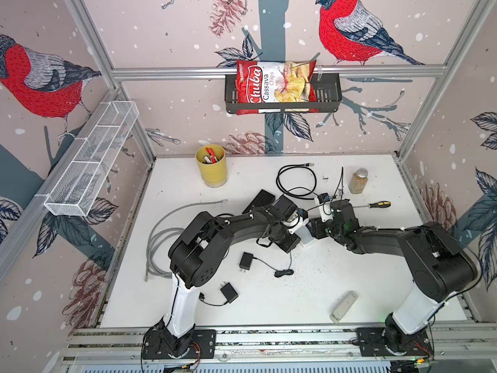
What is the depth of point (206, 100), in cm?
105.6
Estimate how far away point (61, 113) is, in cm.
74.7
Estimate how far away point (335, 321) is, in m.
0.783
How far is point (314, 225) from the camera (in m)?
0.871
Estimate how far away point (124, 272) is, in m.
0.887
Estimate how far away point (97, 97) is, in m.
0.916
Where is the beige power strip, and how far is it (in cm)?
(344, 306), 78.0 cm
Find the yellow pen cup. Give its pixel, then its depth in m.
(212, 159), 1.064 m
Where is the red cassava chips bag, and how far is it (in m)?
(257, 82), 0.891 m
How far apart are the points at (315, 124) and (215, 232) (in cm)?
77.0
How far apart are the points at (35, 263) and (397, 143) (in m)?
1.375
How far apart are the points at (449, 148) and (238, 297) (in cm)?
89.9
